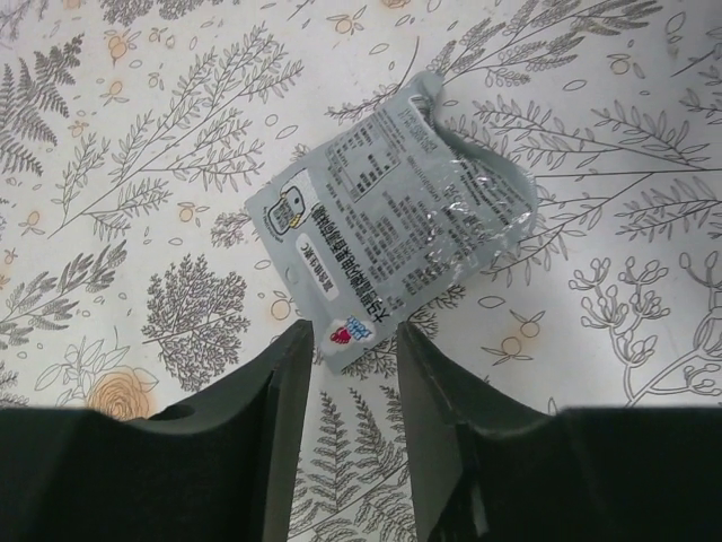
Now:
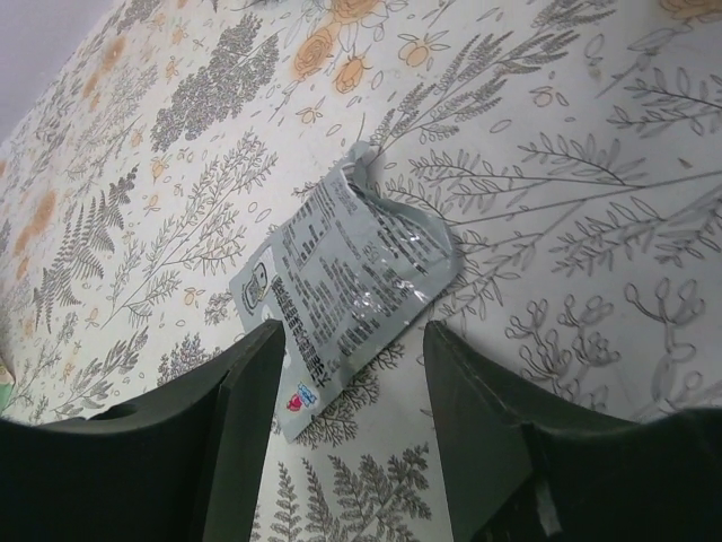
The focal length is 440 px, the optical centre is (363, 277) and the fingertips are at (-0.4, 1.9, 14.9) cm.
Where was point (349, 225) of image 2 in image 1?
[425, 163]
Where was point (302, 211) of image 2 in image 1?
[356, 137]
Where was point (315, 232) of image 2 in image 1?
[378, 164]
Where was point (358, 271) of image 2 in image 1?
[434, 213]
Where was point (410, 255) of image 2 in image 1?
[492, 204]
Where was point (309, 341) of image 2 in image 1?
[364, 276]
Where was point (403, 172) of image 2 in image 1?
[465, 113]
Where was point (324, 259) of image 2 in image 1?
[389, 194]
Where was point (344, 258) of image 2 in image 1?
[419, 197]
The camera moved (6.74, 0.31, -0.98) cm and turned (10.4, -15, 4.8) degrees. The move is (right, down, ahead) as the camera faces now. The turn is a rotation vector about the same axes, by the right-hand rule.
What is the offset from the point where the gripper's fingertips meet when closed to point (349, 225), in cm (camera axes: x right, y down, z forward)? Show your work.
Match in image 1: (425, 163)
Lens distortion: small
Corrected for the turn = (425, 163) rotated by (-10.4, 15, -4.8) degrees = (539, 231)
Parallax in x = 539 − 349 = 190 px
Pixels from centre = 539 − 363 = 176 px
Depth = (focal length × move right − pixels from centre × move ahead) / parallax = (440 × 6.74 − 176 × (-0.98)) / 190 = (2965.6 − (-172.48)) / 190 = 3138.08 / 190 = 16.5 cm
Right of the camera = (x − centre x) × depth / focal length = (349 − 363) × 16.5 / 440 = -0.5 cm
Down from the camera = (y − centre y) × depth / focal length = (225 − 277) × 16.5 / 440 = -1.9 cm
From the fingertips = (right, down, depth) − fingertips = (-0.5, -1.9, 16.5) − (-0.4, 1.9, 14.9) = (-0.1, -3.8, 1.6) cm
Between the fingers? no
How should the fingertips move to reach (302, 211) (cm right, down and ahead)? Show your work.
Match in image 1: (356, 137)
Lens distortion: small
Corrected for the turn = (356, 137) rotated by (-10.4, 15, -4.8) degrees = (463, 215)
Parallax in x = 463 − 302 = 161 px
Pixels from centre = 463 − 363 = 100 px
Depth = (focal length × move right − pixels from centre × move ahead) / parallax = (440 × 6.74 − 100 × (-0.98)) / 161 = (2965.6 − (-98)) / 161 = 3063.6 / 161 = 19.0 cm
Right of the camera = (x − centre x) × depth / focal length = (302 − 363) × 19.0 / 440 = -2.6 cm
Down from the camera = (y − centre y) × depth / focal length = (211 − 277) × 19.0 / 440 = -2.9 cm
From the fingertips = (right, down, depth) − fingertips = (-2.6, -2.9, 19.0) − (-0.4, 1.9, 14.9) = (-2.2, -4.8, 4.1) cm
Between the fingers? no
